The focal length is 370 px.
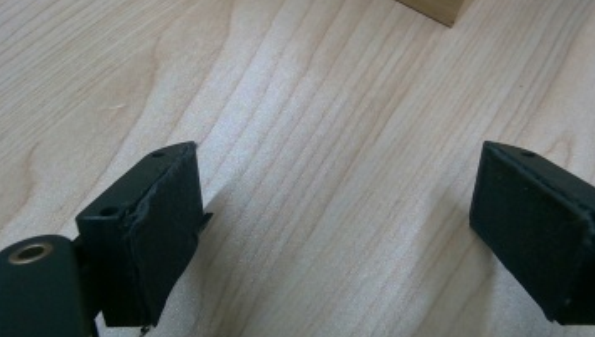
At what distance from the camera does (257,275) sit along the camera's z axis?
0.312 ft

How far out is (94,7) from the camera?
14.0cm

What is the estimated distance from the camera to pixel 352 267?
0.10m

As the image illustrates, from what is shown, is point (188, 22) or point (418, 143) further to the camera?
point (188, 22)

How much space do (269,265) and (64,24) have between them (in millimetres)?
118

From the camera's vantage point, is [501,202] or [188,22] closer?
[501,202]

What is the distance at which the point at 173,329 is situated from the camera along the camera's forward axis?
9.0cm

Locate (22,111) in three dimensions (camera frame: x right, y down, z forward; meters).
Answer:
(-0.088, -0.018, 0.120)

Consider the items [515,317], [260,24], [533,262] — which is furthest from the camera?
[260,24]

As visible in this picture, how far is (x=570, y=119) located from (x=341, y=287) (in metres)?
0.09

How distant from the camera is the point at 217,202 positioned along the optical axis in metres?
0.10

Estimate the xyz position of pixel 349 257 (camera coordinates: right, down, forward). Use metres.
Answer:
(0.014, 0.024, 0.096)

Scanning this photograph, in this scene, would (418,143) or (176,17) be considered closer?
(418,143)

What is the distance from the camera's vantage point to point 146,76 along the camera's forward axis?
12.5cm

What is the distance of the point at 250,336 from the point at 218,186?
0.136ft

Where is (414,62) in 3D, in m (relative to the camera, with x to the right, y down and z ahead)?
(0.040, -0.036, 0.124)

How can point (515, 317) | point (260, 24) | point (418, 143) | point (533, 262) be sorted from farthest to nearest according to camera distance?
point (260, 24), point (418, 143), point (515, 317), point (533, 262)

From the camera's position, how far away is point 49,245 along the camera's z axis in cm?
6.5

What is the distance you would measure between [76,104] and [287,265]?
0.09 m

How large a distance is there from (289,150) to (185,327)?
0.06 m

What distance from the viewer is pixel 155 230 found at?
0.07 m

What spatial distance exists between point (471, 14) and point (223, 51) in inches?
3.63

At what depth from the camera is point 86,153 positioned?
0.369 ft
